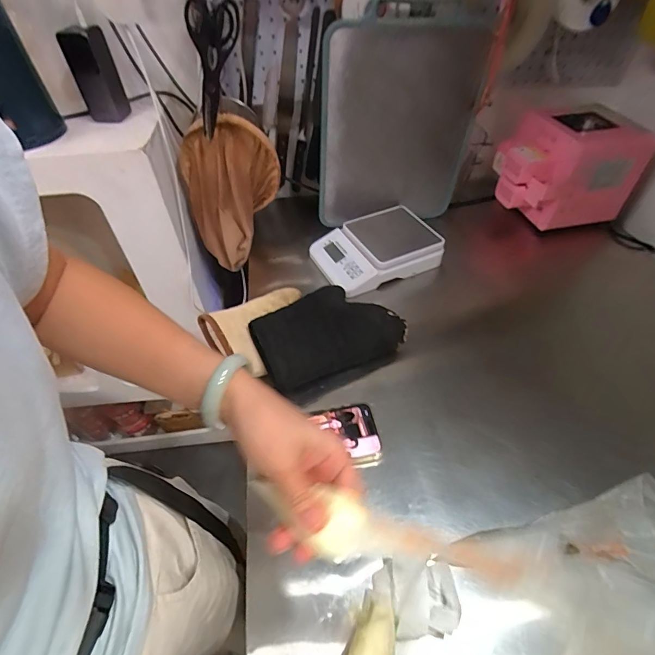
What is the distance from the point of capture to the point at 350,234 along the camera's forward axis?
76.1 centimetres

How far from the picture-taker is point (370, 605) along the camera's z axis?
0.384 m

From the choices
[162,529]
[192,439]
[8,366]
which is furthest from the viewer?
[192,439]

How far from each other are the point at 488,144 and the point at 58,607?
90.8 cm

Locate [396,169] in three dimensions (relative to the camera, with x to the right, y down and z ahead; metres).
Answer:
(0.140, -0.322, 0.793)

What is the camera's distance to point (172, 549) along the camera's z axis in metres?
0.348

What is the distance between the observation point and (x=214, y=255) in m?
0.834

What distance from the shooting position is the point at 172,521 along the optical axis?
36.4 centimetres

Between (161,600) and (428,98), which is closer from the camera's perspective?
(161,600)

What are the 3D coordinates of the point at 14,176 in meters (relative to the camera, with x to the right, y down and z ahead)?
(-0.183, -0.088, 0.228)

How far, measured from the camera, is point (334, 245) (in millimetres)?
755

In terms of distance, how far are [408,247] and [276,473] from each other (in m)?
0.525

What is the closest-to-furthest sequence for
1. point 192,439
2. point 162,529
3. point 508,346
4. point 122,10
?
1. point 162,529
2. point 122,10
3. point 508,346
4. point 192,439

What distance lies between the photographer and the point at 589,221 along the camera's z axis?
0.798 metres

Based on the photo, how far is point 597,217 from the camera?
0.792 meters

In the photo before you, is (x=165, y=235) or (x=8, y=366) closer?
(x=8, y=366)

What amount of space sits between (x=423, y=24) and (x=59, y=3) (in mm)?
627

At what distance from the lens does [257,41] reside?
75.3cm

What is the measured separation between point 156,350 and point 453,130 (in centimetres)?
65.6

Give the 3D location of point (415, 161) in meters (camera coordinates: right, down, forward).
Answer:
(0.175, -0.328, 0.771)

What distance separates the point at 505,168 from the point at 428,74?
9.65 inches

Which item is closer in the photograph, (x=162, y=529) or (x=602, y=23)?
(x=162, y=529)

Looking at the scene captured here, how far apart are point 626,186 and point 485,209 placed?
251 mm
